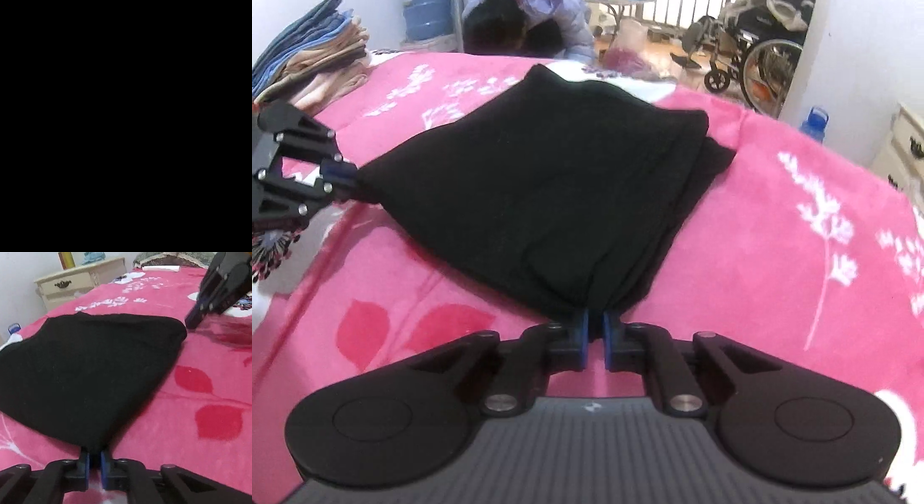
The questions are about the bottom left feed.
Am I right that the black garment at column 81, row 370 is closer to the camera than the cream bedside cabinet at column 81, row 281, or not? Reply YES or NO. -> YES
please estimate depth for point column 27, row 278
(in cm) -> about 128.8 centimeters
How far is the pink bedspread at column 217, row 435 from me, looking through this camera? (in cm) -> about 15.9 centimeters
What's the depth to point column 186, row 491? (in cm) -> about 6.9 centimeters
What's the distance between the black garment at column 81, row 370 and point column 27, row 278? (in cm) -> about 143.4 centimeters
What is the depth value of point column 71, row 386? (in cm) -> about 21.4 centimeters
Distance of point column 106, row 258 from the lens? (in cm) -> about 128.3 centimeters
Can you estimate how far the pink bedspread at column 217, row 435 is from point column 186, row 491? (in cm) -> about 10.5 centimeters
